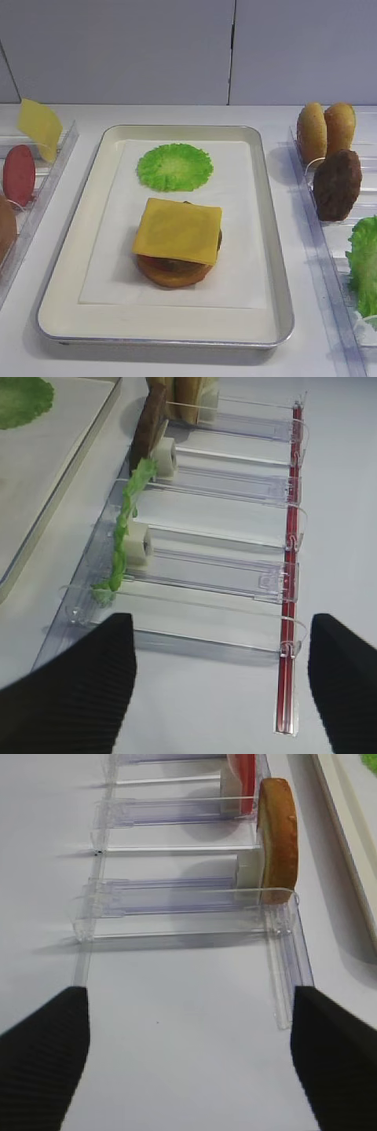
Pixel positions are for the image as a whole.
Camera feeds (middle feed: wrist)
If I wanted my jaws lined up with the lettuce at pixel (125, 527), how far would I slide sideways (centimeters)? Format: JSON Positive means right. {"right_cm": -6.1}
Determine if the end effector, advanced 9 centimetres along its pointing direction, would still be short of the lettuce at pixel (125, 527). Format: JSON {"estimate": true}
